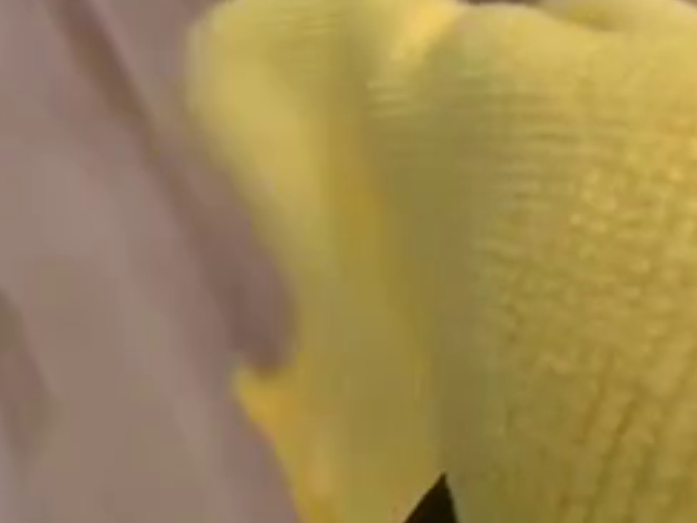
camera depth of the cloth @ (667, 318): 6.7 centimeters
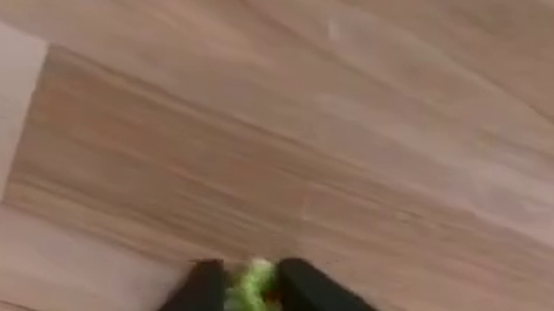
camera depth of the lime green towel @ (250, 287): 10.2 centimeters
